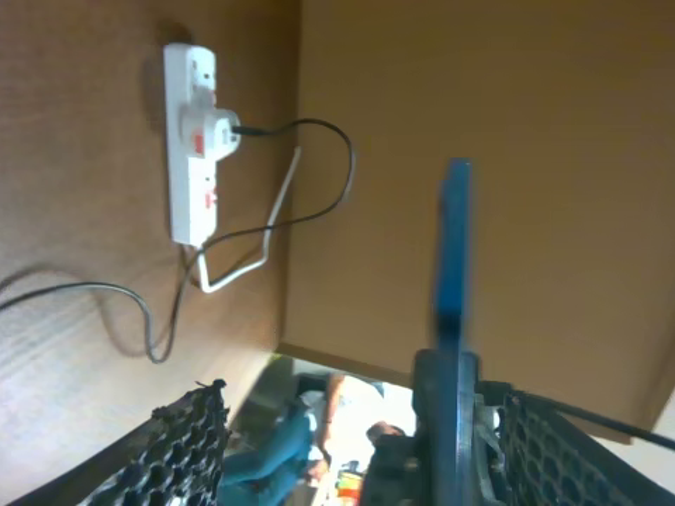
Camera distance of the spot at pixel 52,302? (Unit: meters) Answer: 0.371
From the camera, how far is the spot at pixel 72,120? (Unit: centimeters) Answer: 35.8
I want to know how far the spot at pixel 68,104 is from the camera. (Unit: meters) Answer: 0.351
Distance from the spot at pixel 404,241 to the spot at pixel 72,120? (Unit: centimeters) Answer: 62.0
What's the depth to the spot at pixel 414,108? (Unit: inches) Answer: 30.9
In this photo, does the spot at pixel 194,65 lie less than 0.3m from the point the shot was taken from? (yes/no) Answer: no
